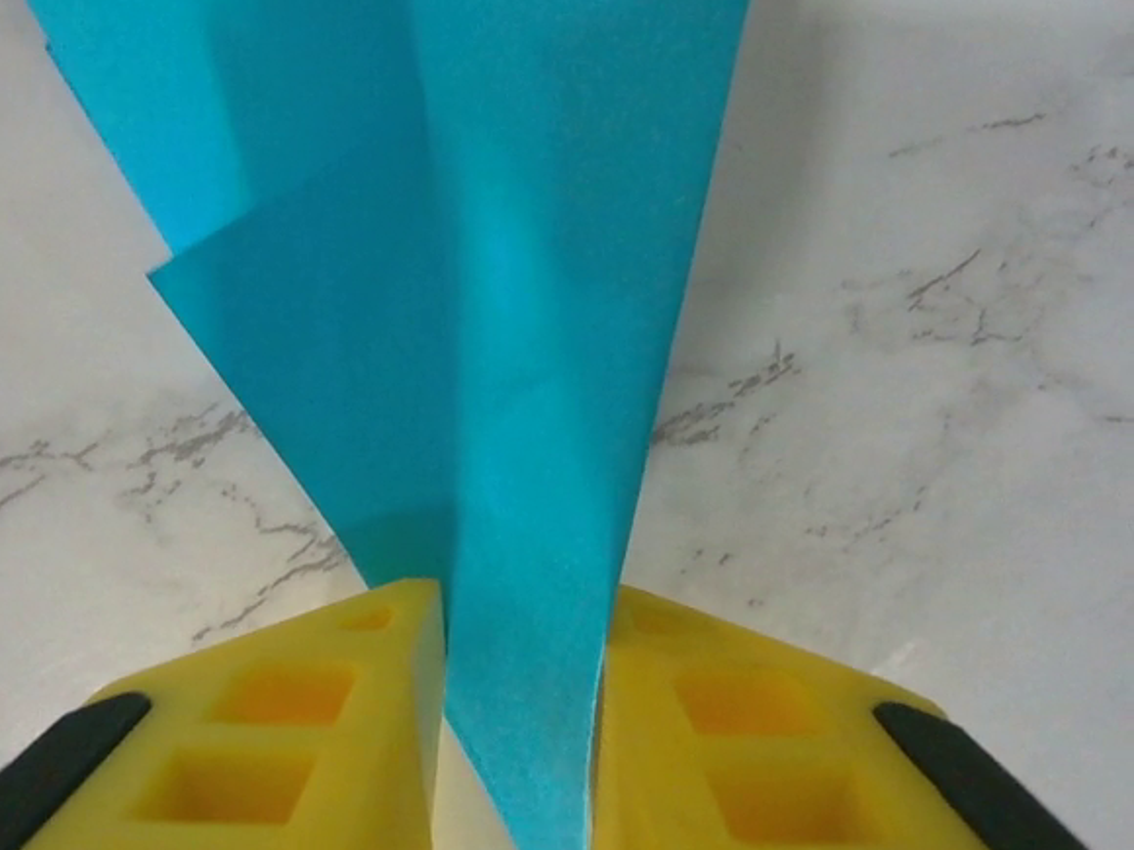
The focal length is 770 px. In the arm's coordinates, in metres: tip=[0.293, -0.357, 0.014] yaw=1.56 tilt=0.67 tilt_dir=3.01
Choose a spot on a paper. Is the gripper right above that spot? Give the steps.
Paper: at (550, 309)
Going straight down, the gripper lands at: (511, 618)
Error right in the picture ≈ 0.005 m
Error up in the picture ≈ 0.040 m
Picture right, in the arm's axes = (cos(yaw), sin(yaw)) = (cos(1.56), sin(1.56)) = (0.011, 1.000)
Picture up, in the arm's axes = (-sin(yaw), cos(yaw)) = (-1.000, 0.011)
Move = error right * picture right + error up * picture up = 0.005 * (0.011, 1.000) + 0.040 * (-1.000, 0.011) = (-0.040, 0.005) m
Target = tip + move = (0.293, -0.357) + (-0.040, 0.005) = (0.253, -0.352) m
Distance to move = sqrt((-0.040)^2 + 0.005^2) = 0.040 m
Lined up (within 0.02 m)? 0.040 >= 0.02, so no
